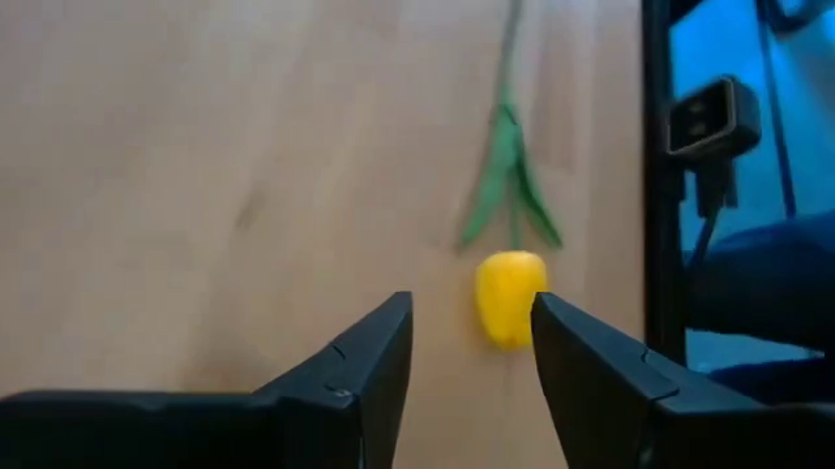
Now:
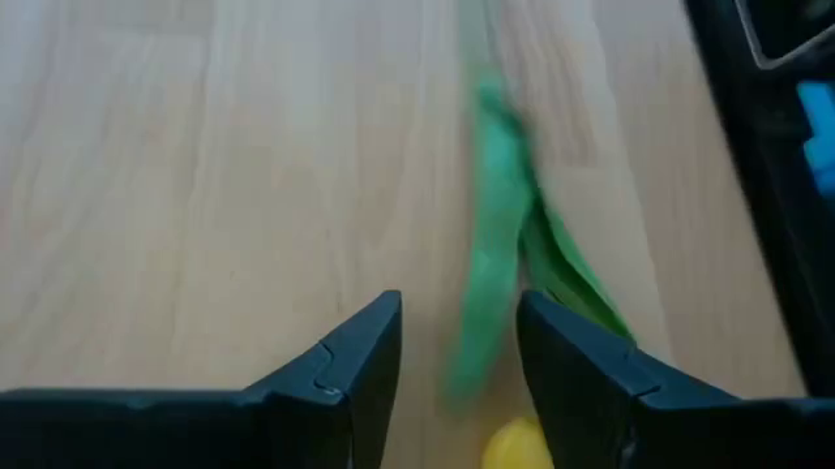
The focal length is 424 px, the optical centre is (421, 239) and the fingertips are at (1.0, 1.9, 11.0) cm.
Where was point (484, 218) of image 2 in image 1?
[488, 169]
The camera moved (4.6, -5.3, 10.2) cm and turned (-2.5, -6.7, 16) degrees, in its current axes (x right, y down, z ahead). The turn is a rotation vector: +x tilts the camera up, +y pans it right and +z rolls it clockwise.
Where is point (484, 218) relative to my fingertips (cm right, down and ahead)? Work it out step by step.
Match in image 1: (488, 169)
Lens distortion: small
Corrected for the turn = (488, 169) rotated by (2.5, 6.7, -16) degrees = (515, 125)
Parallax in y = 125 - 218 = -93 px
Pixels from centre = 125 - 239 = -114 px
Depth = (focal length * move down - pixels from centre * move ahead) / parallax = (424 * (-5.3) - (-114) * 10.2) / (-93) = (-2247.2 - (-1162.8)) / (-93) = -1084.4 / (-93) = 11.7 cm
Right of the camera = (x - centre x) * depth / focal length = (484 - 421) * 11.7 / 424 = 1.7 cm
Down from the camera = (y - centre y) * depth / focal length = (218 - 239) * 11.7 / 424 = -0.6 cm
Offset = (right, down, depth) - fingertips = (1.7, -0.6, 11.7) - (1.0, 1.9, 11.0) = (0.7, -2.5, 0.7) cm
Between the fingers? no
